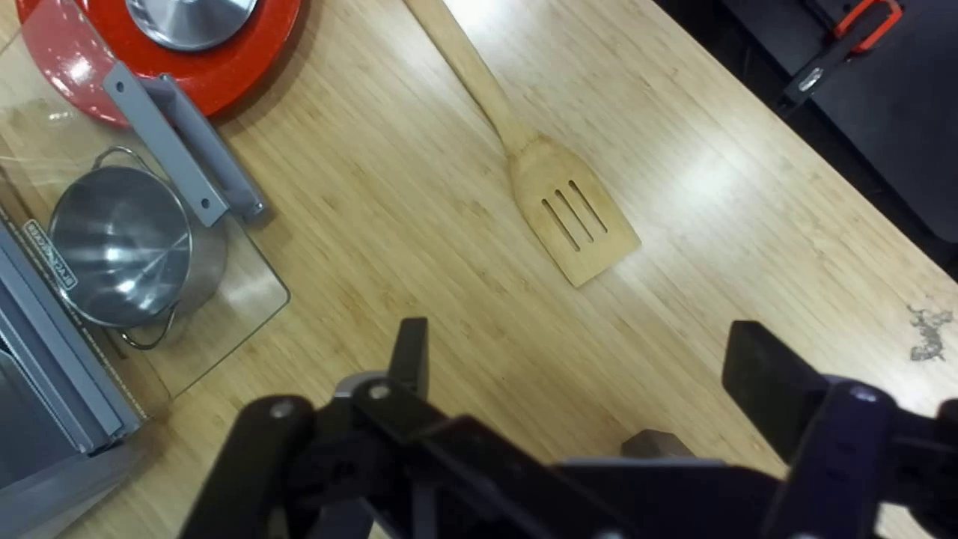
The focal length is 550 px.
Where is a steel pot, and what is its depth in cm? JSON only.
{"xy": [144, 257], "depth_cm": 44.5}
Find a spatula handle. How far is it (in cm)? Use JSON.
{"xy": [450, 40], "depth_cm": 41.8}
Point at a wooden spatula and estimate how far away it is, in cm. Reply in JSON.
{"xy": [573, 215], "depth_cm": 40.8}
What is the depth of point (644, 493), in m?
0.088
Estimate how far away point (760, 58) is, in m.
0.469
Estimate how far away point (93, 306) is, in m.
0.413
